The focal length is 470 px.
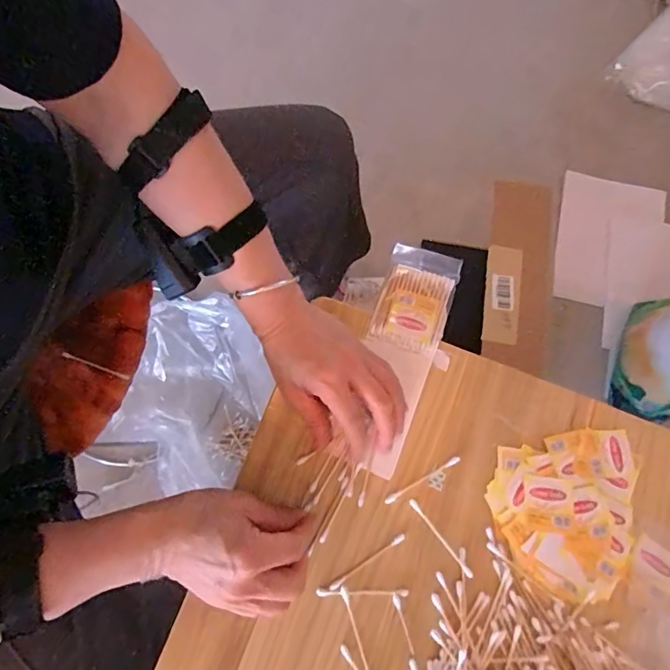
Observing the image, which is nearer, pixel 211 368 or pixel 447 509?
pixel 447 509

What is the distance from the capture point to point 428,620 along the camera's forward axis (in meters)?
0.395

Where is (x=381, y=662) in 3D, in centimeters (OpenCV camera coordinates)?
(3.6, 26.2, 39.0)

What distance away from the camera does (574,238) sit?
1452mm

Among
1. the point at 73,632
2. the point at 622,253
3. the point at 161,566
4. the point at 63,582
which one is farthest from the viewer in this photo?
the point at 622,253

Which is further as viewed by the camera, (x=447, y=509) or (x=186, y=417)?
(x=186, y=417)

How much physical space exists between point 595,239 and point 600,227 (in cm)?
3.7

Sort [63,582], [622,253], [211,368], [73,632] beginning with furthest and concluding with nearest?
[622,253] → [211,368] → [73,632] → [63,582]

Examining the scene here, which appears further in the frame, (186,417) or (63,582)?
(186,417)

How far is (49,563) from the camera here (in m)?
0.309

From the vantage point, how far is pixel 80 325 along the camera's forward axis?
49.8 cm

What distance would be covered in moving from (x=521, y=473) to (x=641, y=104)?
78.46 inches

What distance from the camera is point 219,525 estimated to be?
1.135 ft

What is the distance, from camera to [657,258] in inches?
53.06

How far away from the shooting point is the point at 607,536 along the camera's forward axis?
41.4 cm

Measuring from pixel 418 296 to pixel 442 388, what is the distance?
0.293ft

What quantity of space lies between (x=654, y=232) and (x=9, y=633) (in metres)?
1.621

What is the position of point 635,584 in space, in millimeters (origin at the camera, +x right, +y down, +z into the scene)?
(253, 210, 418)

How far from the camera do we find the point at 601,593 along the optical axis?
1.326 feet

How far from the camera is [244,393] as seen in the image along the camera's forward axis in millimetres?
934

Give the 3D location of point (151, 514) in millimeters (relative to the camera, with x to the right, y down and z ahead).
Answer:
(-133, 130, 340)

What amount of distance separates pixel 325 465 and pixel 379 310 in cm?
15.1

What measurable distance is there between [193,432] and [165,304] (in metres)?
0.289
